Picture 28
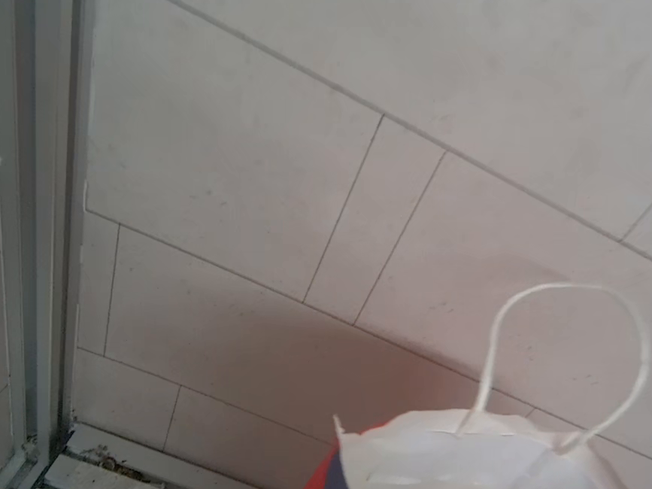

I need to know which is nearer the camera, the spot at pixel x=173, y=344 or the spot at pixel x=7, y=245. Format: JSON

{"value": "spot at pixel x=7, y=245"}

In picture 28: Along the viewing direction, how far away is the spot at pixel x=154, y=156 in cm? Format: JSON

{"value_cm": 32.7}

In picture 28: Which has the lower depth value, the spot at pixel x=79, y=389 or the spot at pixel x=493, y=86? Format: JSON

{"value": "spot at pixel x=493, y=86"}

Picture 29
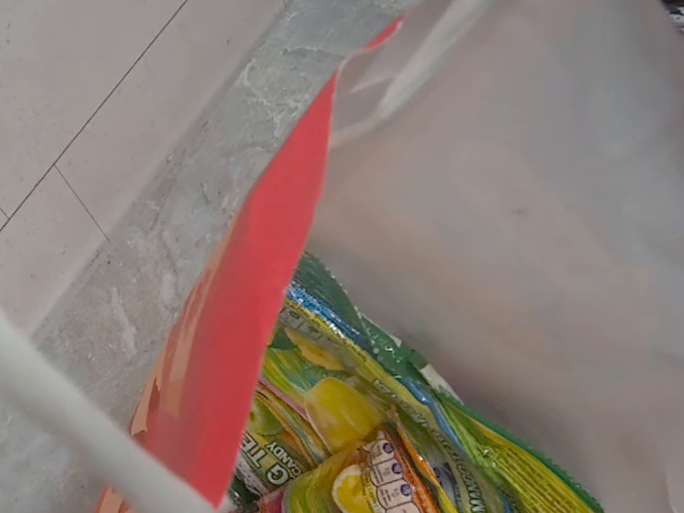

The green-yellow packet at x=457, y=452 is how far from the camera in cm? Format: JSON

{"value_cm": 32.1}

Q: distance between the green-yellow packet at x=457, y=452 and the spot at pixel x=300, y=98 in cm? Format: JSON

{"value_cm": 38.3}

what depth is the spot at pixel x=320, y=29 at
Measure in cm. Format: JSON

{"value_cm": 68.6}

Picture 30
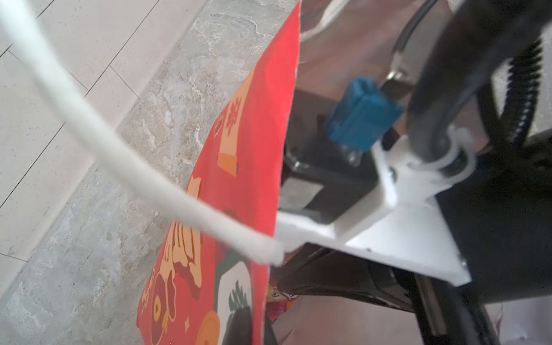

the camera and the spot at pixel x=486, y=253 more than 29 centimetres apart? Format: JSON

{"value": false}

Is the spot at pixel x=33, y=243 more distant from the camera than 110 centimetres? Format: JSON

{"value": false}

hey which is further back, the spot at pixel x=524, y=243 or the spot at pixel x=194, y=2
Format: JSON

{"value": "spot at pixel x=194, y=2"}

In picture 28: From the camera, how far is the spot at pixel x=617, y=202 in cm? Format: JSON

{"value_cm": 28.0}

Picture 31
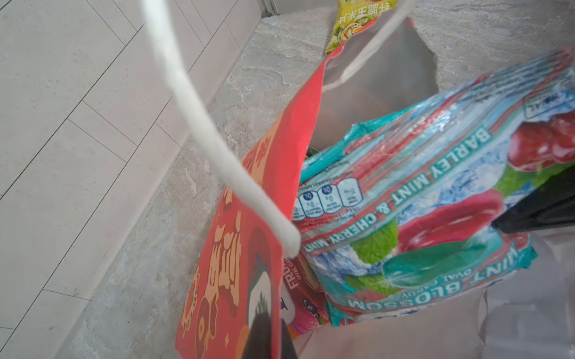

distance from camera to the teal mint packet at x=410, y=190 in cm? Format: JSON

{"value_cm": 13.4}

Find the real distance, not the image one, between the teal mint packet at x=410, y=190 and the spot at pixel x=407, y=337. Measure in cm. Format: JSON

{"value_cm": 21.9}

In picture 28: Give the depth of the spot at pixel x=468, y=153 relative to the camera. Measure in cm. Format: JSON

{"value_cm": 28.6}

